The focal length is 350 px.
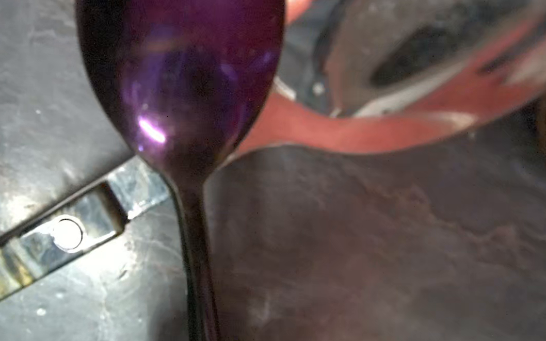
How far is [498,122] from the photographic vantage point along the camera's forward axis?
0.090 m

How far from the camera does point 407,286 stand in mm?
99

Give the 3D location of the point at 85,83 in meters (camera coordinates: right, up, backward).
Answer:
(-0.043, 0.019, -0.073)

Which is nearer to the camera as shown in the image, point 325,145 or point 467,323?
point 325,145

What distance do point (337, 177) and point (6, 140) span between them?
81mm

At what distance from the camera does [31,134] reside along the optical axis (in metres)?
0.074

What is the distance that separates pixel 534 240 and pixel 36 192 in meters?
0.123

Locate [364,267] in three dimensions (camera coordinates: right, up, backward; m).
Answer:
(0.022, -0.023, -0.096)

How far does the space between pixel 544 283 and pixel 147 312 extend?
101 millimetres

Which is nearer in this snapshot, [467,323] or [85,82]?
[85,82]

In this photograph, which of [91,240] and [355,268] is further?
[355,268]

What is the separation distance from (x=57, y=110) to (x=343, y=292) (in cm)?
8.4

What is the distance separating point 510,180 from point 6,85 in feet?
0.390

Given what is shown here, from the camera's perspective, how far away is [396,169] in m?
0.090

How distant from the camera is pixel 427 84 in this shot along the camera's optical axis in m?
0.073

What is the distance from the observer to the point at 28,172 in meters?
0.076

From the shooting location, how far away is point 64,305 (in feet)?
0.287

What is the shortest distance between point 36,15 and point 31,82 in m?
0.014

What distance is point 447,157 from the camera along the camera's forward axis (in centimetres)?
9.1

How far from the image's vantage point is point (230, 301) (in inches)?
3.68

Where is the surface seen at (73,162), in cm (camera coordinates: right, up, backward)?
(-5.0, 0.2, -7.8)
